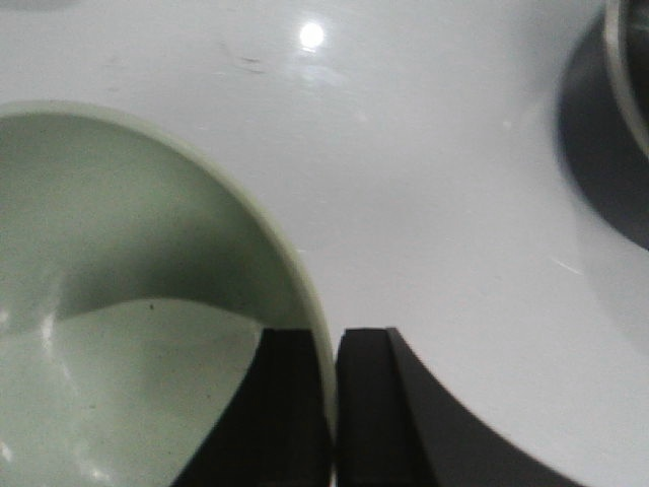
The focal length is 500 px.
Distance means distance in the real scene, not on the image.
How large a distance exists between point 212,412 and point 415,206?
18.1 cm

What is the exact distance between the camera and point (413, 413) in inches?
3.23

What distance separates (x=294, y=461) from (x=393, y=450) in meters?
0.016

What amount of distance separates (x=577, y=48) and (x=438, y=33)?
3.19 inches

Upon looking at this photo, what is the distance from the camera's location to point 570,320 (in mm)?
285

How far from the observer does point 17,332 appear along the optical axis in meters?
0.159

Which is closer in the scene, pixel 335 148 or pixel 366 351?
pixel 366 351

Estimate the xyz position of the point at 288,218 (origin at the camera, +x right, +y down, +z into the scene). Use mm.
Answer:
(-20, -8, 303)

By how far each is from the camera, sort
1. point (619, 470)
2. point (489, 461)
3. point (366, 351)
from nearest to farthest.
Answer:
point (489, 461), point (366, 351), point (619, 470)

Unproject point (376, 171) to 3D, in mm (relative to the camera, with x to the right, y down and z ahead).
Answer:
(34, -36, 302)

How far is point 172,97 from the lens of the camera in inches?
12.48

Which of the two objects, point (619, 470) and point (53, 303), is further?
point (619, 470)

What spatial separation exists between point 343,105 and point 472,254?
0.390 ft

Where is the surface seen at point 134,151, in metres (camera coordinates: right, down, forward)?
(-0.056, -0.024, 0.149)

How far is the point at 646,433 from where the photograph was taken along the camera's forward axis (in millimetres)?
275

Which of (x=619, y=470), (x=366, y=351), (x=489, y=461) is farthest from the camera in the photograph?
(x=619, y=470)

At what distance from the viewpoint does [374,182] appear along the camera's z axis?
30.2 cm

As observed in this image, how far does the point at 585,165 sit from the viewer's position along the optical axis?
273 mm

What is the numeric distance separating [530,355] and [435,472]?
24.1 centimetres

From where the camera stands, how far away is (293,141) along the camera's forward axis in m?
0.308

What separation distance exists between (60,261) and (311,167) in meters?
0.172

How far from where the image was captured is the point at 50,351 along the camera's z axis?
0.162 m

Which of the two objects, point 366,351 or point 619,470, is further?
point 619,470
